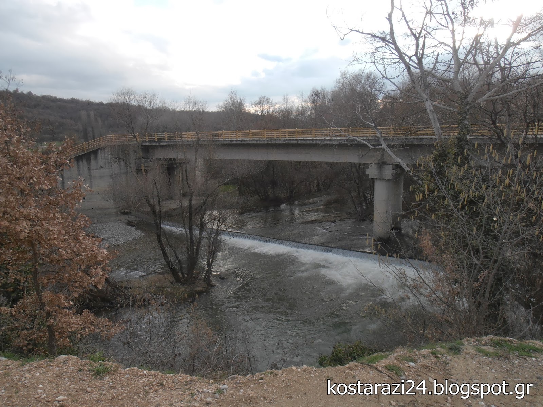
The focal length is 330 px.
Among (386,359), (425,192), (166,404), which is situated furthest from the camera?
(425,192)

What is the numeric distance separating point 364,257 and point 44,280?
46.4ft

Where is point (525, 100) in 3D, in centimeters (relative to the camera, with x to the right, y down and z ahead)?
(857, -348, 1116)

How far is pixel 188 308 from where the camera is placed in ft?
41.5

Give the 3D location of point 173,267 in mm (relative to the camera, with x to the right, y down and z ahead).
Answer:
(-4317, 2806, 14602)

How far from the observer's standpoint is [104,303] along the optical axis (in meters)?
12.7

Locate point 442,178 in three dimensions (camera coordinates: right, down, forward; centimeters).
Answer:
(531, -76, 1027)

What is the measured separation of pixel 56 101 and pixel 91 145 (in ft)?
113

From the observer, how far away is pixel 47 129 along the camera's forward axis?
974 inches

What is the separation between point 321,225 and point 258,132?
960 cm

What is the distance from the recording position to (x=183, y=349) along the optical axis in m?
8.91

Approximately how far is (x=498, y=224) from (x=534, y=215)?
1287mm

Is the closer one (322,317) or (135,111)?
(322,317)

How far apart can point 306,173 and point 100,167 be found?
2058 centimetres

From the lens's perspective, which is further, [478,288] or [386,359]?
[478,288]

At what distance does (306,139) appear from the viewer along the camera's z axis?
74.6 ft

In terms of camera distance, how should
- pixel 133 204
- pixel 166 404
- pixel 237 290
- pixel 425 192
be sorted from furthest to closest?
pixel 133 204
pixel 237 290
pixel 425 192
pixel 166 404

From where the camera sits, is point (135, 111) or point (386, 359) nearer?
point (386, 359)

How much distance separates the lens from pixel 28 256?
584 cm

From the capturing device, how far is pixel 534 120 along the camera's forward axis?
10672 mm

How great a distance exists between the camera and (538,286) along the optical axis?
305 inches

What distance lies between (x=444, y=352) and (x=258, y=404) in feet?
11.2

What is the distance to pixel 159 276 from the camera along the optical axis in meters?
15.7
